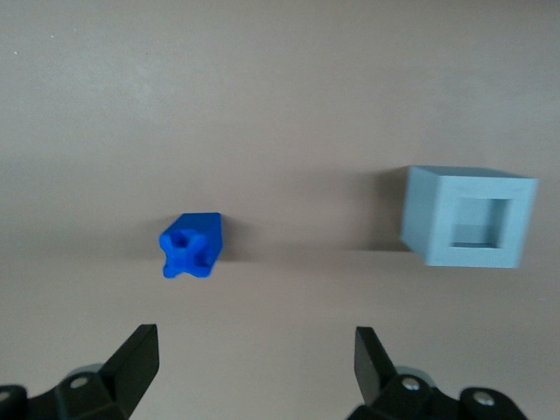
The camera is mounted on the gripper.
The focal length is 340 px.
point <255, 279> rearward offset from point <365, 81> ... 2.2 inches
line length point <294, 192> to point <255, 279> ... 4.7 inches
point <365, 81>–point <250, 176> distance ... 6.5 inches
